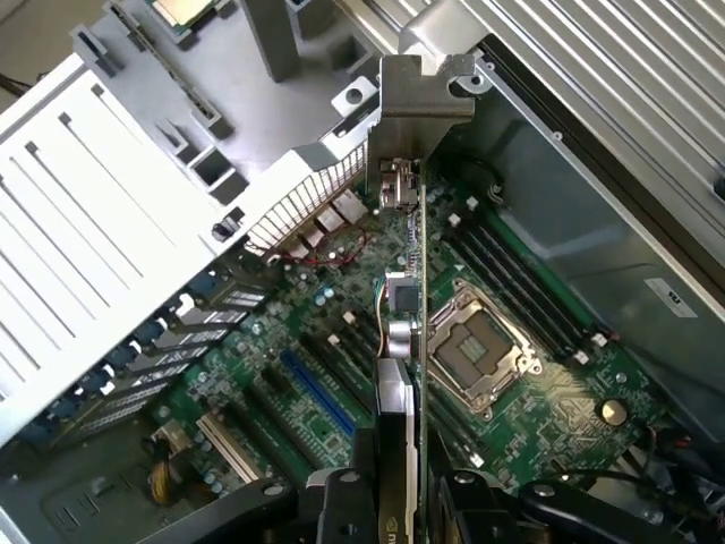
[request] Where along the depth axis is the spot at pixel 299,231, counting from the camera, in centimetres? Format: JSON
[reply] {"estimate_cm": 35.5}
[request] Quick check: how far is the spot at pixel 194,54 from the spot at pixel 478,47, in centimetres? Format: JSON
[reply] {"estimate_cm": 28.3}
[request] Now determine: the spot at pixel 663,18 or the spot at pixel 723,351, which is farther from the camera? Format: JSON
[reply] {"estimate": "spot at pixel 663,18"}
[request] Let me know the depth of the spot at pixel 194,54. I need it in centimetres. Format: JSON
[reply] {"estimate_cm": 39.9}
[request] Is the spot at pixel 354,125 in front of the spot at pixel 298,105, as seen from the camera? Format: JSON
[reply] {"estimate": true}
